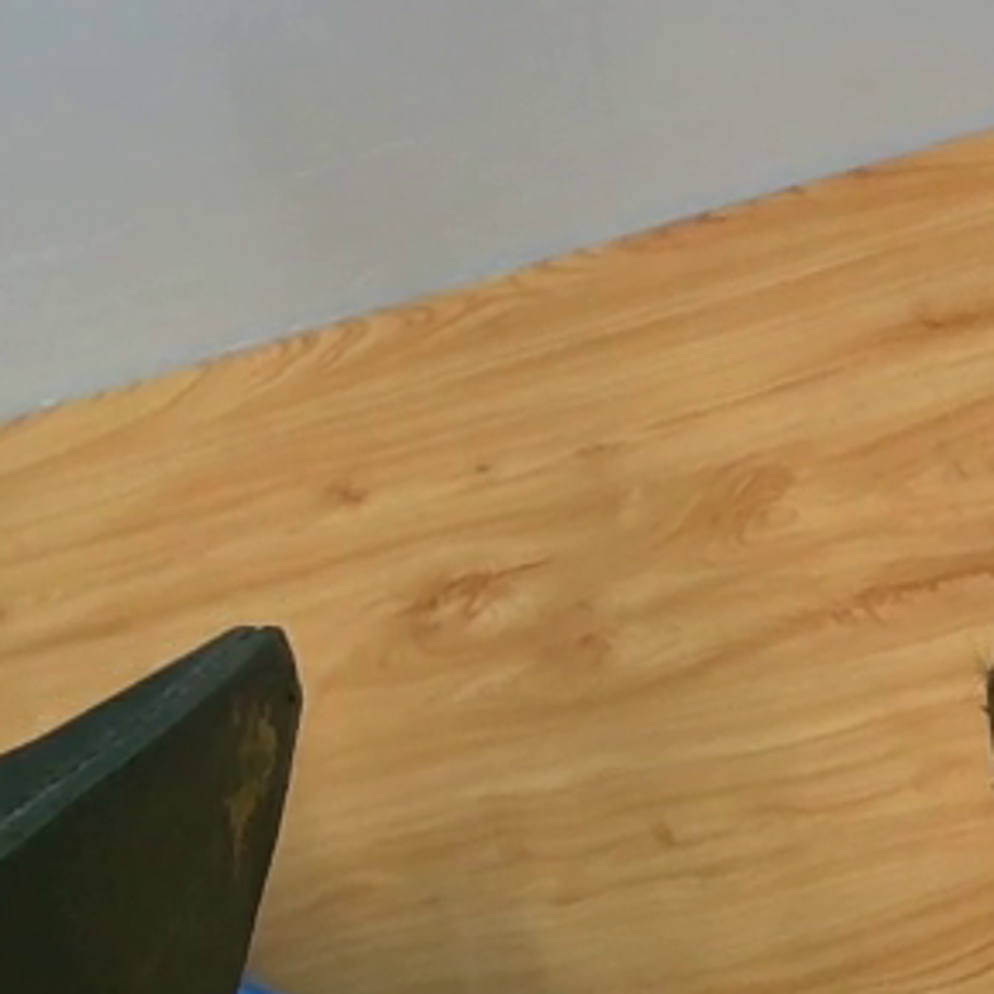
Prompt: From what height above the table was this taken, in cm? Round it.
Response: 49

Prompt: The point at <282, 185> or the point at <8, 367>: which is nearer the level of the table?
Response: point at <8, 367>

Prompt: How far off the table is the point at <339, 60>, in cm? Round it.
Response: 13

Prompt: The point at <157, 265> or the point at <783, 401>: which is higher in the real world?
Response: point at <157, 265>

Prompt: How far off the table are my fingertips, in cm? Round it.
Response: 35

